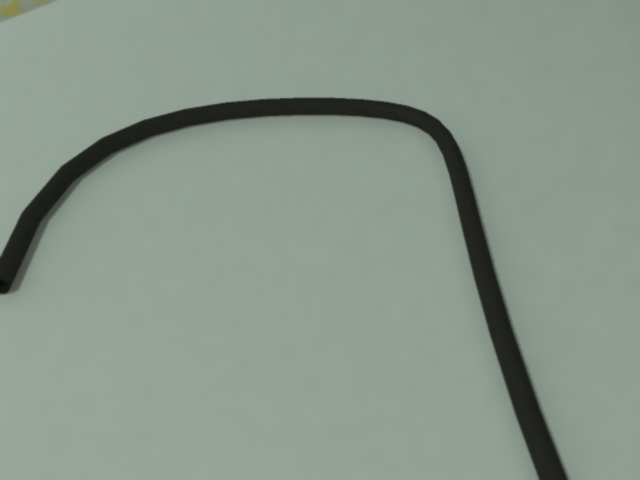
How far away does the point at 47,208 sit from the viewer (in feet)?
0.945

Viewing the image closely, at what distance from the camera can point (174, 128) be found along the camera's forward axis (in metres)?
0.326

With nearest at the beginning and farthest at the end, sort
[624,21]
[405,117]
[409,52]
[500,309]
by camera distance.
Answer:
1. [500,309]
2. [405,117]
3. [409,52]
4. [624,21]

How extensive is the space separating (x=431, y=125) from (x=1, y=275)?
0.155 metres

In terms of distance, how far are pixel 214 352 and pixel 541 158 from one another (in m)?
0.143

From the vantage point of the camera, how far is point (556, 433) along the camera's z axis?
23.2cm

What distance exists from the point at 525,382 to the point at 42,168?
0.577 feet

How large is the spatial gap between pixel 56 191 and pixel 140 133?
4.1cm

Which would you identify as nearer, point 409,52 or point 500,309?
point 500,309

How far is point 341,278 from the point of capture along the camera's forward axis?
273mm

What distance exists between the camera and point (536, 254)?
0.283m

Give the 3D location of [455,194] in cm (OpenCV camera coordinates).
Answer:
(4.4, -1.5, 29.9)

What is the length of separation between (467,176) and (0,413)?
0.162m

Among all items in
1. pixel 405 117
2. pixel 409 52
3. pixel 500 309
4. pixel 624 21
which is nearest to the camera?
pixel 500 309

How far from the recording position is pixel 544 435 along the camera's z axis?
22.3cm

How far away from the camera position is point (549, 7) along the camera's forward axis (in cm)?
41.0

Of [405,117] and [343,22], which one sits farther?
[343,22]

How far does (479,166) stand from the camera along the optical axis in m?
0.317

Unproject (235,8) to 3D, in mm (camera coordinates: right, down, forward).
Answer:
(-37, -102, 401)

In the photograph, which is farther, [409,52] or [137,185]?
[409,52]

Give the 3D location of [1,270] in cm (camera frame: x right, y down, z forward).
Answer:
(-9.2, 0.9, 26.2)

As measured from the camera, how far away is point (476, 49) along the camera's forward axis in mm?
379

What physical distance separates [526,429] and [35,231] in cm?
15.8
